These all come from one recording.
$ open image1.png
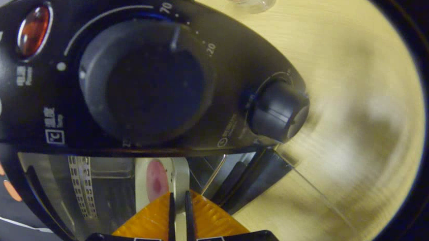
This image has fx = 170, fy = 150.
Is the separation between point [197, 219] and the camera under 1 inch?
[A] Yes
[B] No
B
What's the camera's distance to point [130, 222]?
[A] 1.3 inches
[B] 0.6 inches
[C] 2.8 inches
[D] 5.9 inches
C
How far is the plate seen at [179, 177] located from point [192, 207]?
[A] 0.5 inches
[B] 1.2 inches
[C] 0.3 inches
B
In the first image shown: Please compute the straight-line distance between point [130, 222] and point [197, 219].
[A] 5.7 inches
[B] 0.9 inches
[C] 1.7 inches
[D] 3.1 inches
C
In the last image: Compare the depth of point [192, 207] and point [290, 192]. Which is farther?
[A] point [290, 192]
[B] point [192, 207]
A
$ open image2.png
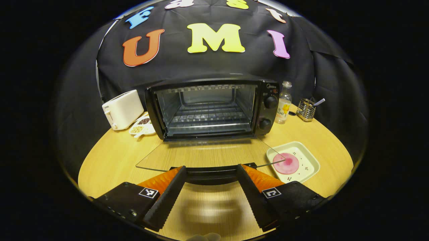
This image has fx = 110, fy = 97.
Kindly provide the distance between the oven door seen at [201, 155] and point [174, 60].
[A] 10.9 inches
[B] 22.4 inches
B
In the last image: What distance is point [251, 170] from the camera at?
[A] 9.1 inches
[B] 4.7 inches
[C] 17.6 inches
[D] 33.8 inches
B
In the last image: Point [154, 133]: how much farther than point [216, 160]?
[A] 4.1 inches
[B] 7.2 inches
A
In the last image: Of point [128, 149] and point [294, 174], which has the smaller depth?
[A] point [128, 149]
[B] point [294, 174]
B
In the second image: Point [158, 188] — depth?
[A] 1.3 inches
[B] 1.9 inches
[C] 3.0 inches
C
